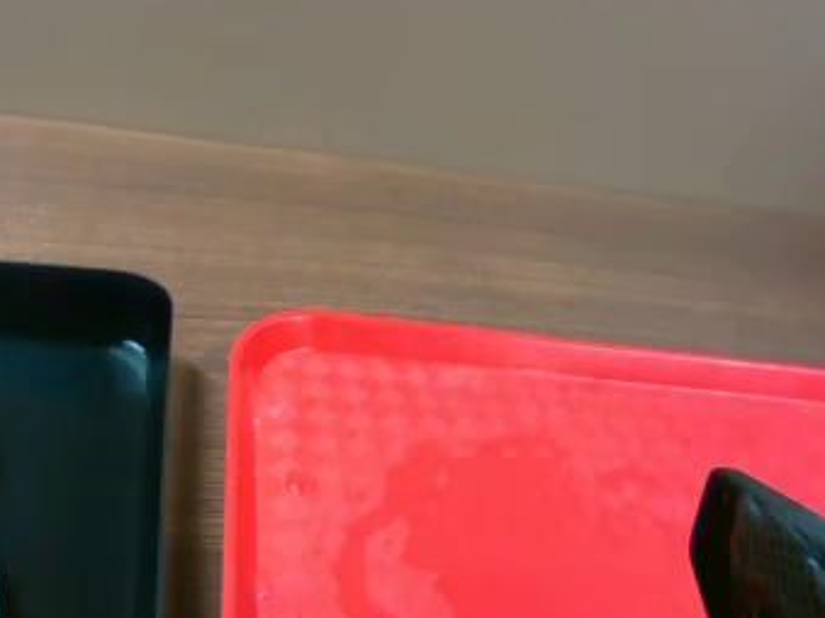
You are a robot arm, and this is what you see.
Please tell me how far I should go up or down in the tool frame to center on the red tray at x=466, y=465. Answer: Down 17.2 centimeters
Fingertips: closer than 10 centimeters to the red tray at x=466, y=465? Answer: No
